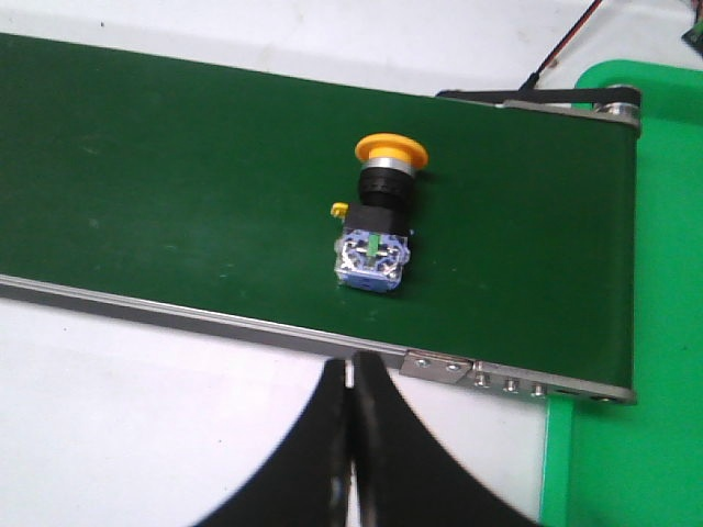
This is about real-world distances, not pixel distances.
The distance of pixel (674, 90) from pixel (595, 187) is about 13.1 cm.
Pixel (322, 424) has a depth from the camera of 8.4 cm.
The direct distance between pixel (180, 45) and pixel (322, 424) works out to 40.5 cm.
The distance from the camera to pixel (667, 279) is 34.9 cm.
Comparing pixel (595, 187) and pixel (695, 32), the smaller distance from the camera belongs to pixel (595, 187).
From the lens, pixel (674, 90) is about 36.7 cm away.
Of the two, pixel (180, 45) and pixel (520, 351), the farther is pixel (180, 45).
